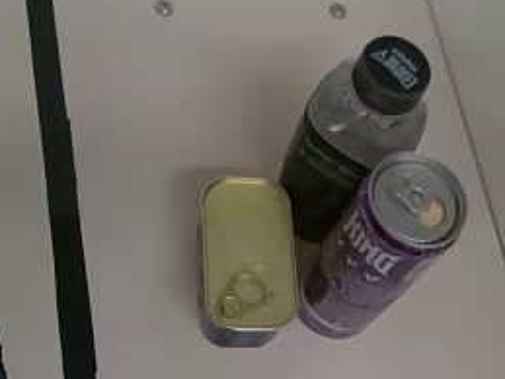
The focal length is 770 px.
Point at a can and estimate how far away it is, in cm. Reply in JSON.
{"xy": [404, 219], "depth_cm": 38.7}
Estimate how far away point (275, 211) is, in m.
0.484
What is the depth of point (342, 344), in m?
0.517
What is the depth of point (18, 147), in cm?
50.4
